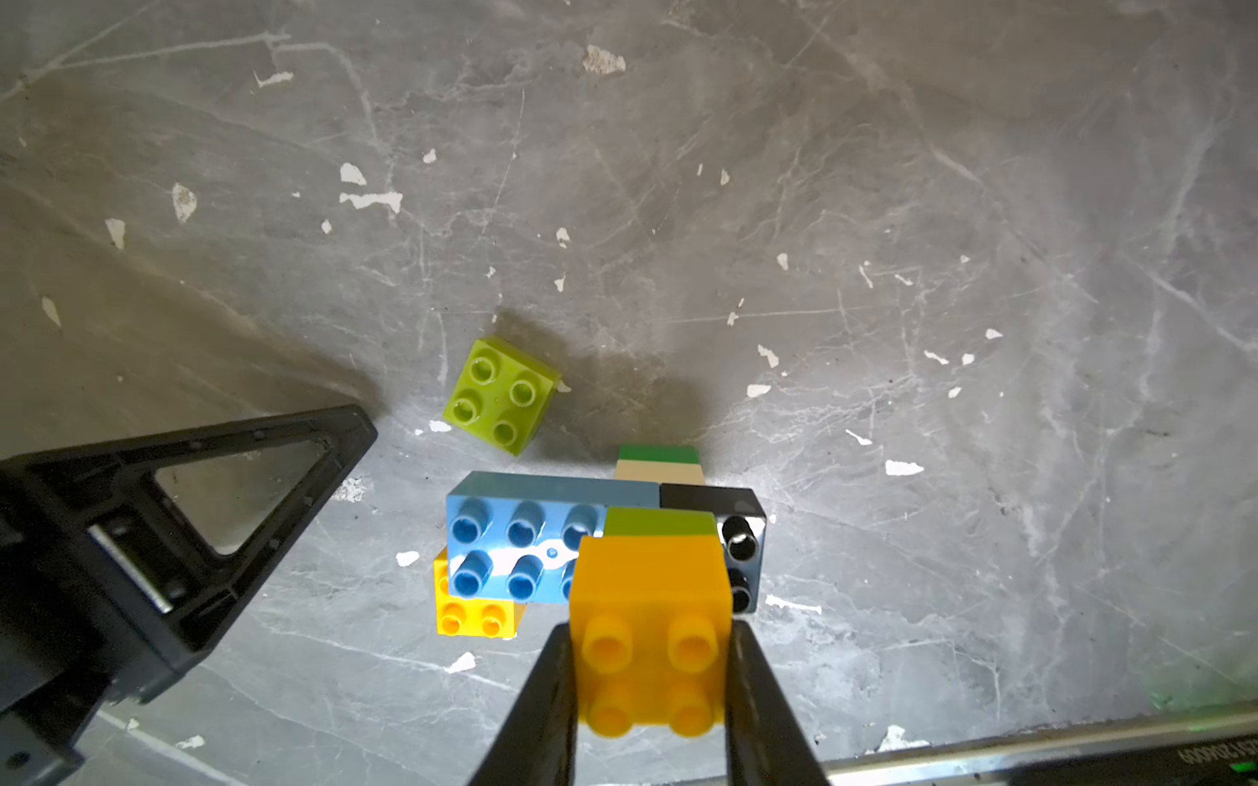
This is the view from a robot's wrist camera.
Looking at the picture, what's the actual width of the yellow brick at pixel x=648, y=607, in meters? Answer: 0.031m
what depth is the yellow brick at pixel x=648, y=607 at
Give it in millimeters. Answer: 86mm
